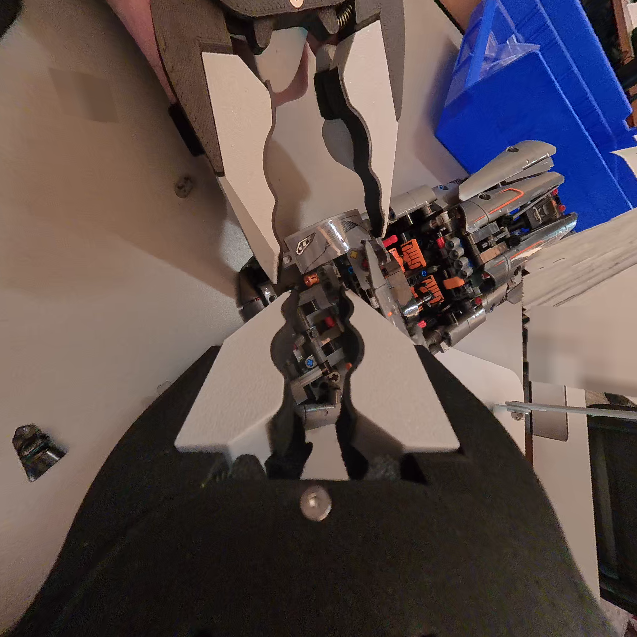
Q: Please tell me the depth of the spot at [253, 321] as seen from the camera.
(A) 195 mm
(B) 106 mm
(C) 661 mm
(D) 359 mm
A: B
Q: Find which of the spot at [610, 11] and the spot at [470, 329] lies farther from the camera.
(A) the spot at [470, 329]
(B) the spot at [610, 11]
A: B
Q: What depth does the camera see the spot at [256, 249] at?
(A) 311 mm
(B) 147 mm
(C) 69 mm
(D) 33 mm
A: B
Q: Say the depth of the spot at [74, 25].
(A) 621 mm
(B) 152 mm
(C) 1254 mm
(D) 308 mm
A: B
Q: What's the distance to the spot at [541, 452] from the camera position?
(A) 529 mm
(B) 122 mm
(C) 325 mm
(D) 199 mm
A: C
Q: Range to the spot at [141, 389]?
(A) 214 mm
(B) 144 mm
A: B
